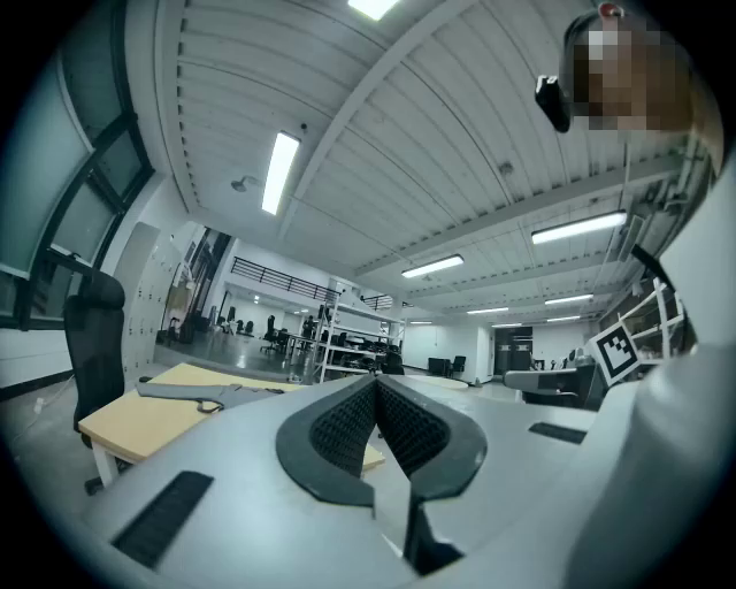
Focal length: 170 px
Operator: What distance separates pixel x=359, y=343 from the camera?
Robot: 353.9 centimeters
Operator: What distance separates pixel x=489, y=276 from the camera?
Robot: 341.9 centimeters
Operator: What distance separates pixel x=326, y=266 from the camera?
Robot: 384.2 centimeters
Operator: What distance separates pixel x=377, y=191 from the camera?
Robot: 191.6 centimeters
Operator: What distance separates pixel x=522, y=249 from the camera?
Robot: 226.8 centimeters
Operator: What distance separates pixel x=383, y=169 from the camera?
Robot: 161.2 centimeters
